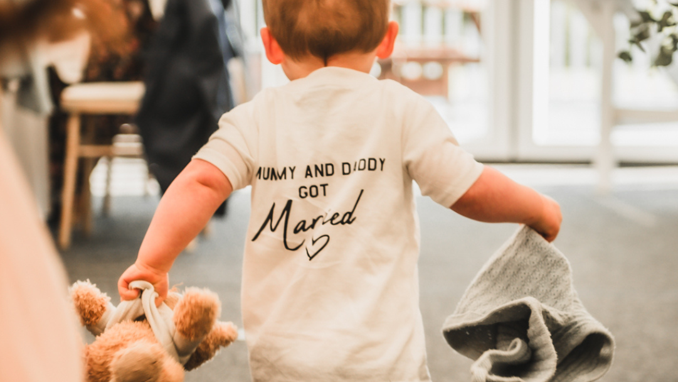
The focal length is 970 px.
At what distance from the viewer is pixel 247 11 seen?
19.9 feet

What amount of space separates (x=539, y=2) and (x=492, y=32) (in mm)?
276

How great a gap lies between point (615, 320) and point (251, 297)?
1654mm

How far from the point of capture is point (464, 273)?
9.54 feet

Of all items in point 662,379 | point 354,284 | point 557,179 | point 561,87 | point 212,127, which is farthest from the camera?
point 561,87

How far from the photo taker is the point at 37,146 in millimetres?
3566

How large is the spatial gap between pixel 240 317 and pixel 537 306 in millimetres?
1507

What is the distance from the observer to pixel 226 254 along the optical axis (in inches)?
125

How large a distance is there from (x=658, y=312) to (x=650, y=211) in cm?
146

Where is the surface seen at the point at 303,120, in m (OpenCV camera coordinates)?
(-0.04, -0.07, 0.98)

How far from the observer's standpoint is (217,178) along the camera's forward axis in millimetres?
968

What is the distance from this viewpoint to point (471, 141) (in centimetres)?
515

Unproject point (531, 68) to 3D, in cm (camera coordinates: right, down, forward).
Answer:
(99, -62, 503)

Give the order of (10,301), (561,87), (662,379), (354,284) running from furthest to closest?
(561,87)
(662,379)
(354,284)
(10,301)

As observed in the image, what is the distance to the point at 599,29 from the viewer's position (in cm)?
399

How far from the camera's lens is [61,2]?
1.53ft

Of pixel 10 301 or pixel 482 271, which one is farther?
pixel 482 271

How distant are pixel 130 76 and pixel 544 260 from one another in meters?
2.54

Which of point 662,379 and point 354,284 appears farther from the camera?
point 662,379

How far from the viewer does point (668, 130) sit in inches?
209

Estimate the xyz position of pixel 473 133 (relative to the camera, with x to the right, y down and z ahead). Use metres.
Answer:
(0.75, -0.32, 5.45)

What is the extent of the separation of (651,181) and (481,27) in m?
1.49

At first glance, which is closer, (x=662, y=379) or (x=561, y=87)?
(x=662, y=379)
